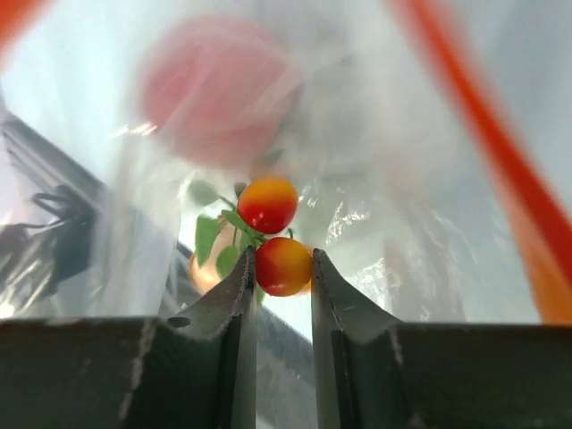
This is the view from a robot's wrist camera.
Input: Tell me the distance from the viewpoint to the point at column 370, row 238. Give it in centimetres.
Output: It's 19.5 centimetres away.
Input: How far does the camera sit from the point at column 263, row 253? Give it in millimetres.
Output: Roughly 138 millimetres.
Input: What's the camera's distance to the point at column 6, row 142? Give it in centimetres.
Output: Roughly 58.6 centimetres.
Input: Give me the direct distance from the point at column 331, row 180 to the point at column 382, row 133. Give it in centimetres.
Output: That's roughly 4.0 centimetres.
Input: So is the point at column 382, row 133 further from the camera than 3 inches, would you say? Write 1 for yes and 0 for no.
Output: 1
